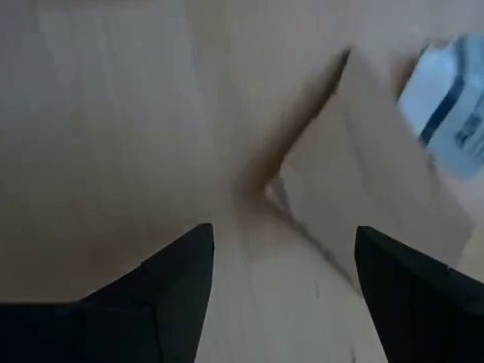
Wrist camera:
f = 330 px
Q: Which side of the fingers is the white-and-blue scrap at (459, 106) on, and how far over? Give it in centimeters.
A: right: 11.2 centimeters
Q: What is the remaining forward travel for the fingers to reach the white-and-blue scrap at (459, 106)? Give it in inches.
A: 3.9 inches
